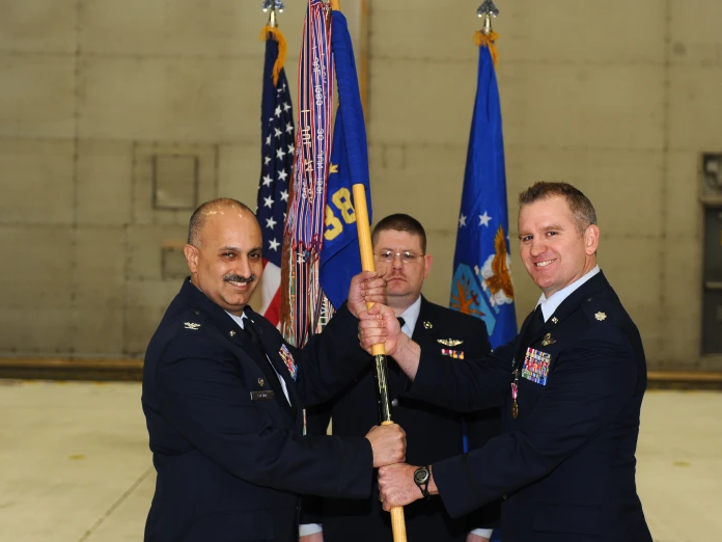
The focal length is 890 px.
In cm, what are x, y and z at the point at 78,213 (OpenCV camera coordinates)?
(-346, -70, 1091)

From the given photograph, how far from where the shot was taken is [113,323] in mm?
10788

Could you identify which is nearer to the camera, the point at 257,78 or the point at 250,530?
the point at 250,530

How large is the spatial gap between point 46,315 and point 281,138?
6473 mm

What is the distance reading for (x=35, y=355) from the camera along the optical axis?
35.5 feet

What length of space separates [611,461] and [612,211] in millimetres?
9000

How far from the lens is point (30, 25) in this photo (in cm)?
1098

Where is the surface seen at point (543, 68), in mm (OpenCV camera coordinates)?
(2228, -2482, 10853)

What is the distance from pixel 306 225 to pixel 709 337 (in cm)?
851

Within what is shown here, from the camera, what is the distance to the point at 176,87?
10.9m

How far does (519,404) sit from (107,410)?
20.5ft

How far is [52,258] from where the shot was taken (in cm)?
1089

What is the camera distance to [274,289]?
5.02 metres

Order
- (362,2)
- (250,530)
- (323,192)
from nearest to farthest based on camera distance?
1. (250,530)
2. (323,192)
3. (362,2)

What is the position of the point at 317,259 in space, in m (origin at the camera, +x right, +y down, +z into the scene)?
(-0.18, -0.05, 3.62)

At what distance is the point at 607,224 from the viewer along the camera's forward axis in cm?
1077

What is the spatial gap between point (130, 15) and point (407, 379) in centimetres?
931

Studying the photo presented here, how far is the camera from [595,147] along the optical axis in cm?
1081

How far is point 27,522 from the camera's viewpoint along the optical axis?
474 cm

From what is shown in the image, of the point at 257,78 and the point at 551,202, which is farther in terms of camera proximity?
the point at 257,78

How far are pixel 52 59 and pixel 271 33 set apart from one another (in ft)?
21.7

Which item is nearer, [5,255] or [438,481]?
[438,481]

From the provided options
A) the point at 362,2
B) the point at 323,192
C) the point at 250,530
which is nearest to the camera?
the point at 250,530
